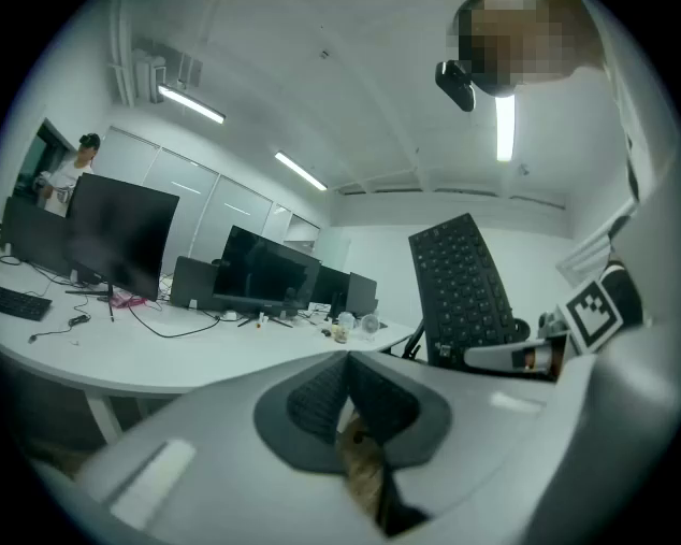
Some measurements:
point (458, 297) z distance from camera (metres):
0.21
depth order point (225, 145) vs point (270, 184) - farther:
point (270, 184)
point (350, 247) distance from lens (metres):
3.86
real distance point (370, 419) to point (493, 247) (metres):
3.47
